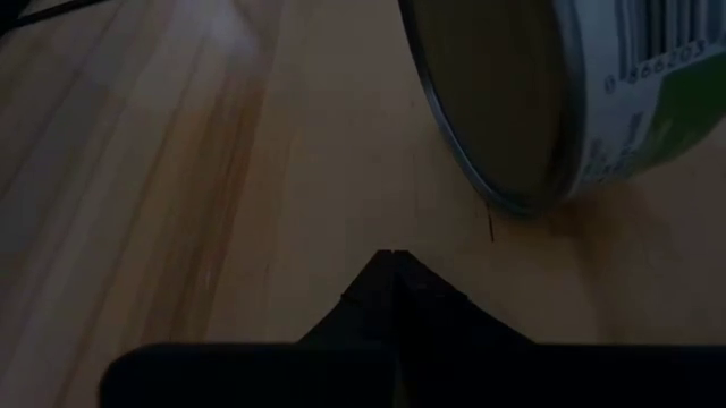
Q: Guess how far point (487, 156) is from the lens. In cm, please.
A: 9.3 cm.
Q: How far is it from point (75, 152) over to point (342, 104)? In cm, please.
A: 14.3 cm.
Q: Is point (342, 104) farther from the camera than point (145, 307), or is it the other way around?
A: Point (342, 104).
Q: How long would a straight line from point (145, 307) to point (241, 313) be? In cm, please.
A: 3.9 cm.
